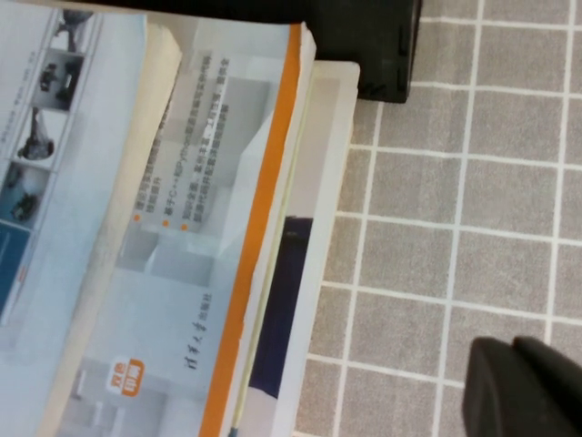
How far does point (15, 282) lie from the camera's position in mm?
228

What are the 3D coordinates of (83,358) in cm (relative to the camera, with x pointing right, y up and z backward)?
(-8.6, -5.3, -23.3)

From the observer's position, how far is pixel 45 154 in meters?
0.23

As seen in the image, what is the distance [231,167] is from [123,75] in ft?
0.19

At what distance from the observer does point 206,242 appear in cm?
23.3

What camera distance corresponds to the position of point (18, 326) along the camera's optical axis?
22.5 centimetres

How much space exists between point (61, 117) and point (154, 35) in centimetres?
5.3

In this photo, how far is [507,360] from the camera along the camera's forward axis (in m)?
0.10

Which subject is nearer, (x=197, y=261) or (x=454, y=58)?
(x=197, y=261)

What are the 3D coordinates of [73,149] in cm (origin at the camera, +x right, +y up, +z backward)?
(-9.0, 3.4, -23.2)

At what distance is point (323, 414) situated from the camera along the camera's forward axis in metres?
0.29

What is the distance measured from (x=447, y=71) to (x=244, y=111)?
137 mm

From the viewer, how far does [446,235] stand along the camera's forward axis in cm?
29.6

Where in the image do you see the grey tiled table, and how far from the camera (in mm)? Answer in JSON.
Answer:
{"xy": [409, 301], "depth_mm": 293}

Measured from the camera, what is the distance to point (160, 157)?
24.4 centimetres

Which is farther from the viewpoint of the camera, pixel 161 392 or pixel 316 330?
pixel 316 330

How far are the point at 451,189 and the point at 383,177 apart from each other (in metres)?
0.04
